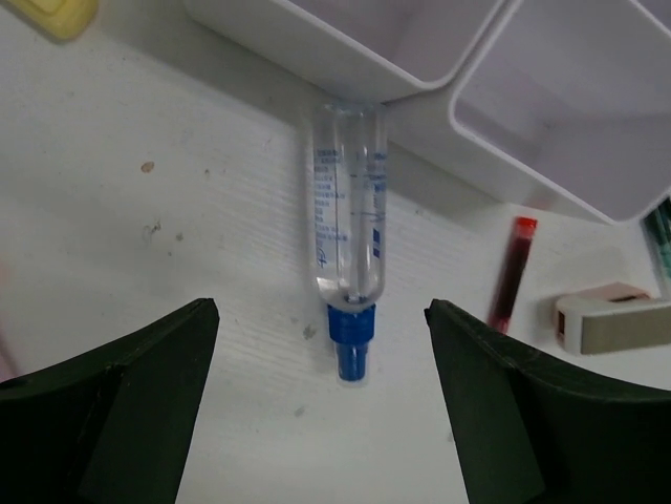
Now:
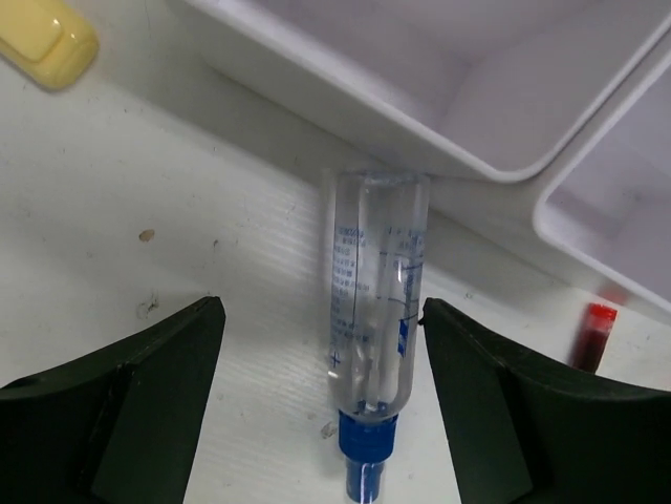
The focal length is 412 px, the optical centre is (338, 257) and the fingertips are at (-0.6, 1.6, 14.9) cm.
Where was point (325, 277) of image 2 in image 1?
[305, 200]
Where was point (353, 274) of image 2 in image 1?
[332, 187]
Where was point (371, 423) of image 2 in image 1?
[355, 312]
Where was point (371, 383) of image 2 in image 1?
[352, 281]
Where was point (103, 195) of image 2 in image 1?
[108, 134]
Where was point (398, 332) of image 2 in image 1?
[373, 239]
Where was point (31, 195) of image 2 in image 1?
[46, 135]
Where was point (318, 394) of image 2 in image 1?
[300, 301]
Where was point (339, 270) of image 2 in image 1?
[319, 186]
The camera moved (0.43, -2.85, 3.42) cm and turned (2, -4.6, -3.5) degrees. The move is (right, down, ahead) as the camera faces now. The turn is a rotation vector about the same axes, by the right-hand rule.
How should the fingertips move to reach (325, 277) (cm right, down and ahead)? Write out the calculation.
In image 1: (305, 200)
Lens distortion: small
Without the rotation = (305, 200) rotated by (-2, 4.6, 3.5) degrees = (341, 214)
Disparity in y = 214 − 277 = -63 px
Pixels from centre = 214 − 257 = -43 px
Depth = (focal length × move down − pixels from centre × move ahead) / disparity = (412 × (-2.85) − (-43) × 3.42) / (-63) = (-1174.2 − (-147.06)) / (-63) = -1027.14 / (-63) = 16.3 cm
Right of the camera = (x − centre x) × depth / focal length = (325 − 338) × 16.3 / 412 = -0.5 cm
Down from the camera = (y − centre y) × depth / focal length = (277 − 257) × 16.3 / 412 = 0.8 cm
From the fingertips = (right, down, depth) − fingertips = (-0.5, 0.8, 16.3) − (-0.6, 1.6, 14.9) = (0.1, -0.8, 1.4) cm
Between the fingers? maybe
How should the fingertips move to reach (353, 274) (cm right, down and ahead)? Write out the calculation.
In image 1: (332, 187)
Lens distortion: small
Without the rotation = (332, 187) rotated by (-2, 4.6, 3.5) degrees = (369, 202)
Disparity in y = 202 − 274 = -72 px
Pixels from centre = 202 − 257 = -55 px
Depth = (focal length × move down − pixels from centre × move ahead) / disparity = (412 × (-2.85) − (-55) × 3.42) / (-72) = (-1174.2 − (-188.1)) / (-72) = -986.1 / (-72) = 13.7 cm
Right of the camera = (x − centre x) × depth / focal length = (353 − 338) × 13.7 / 412 = 0.5 cm
Down from the camera = (y − centre y) × depth / focal length = (274 − 257) × 13.7 / 412 = 0.6 cm
From the fingertips = (right, down, depth) − fingertips = (0.5, 0.6, 13.7) − (-0.6, 1.6, 14.9) = (1.1, -1.0, -1.2) cm
Between the fingers? maybe
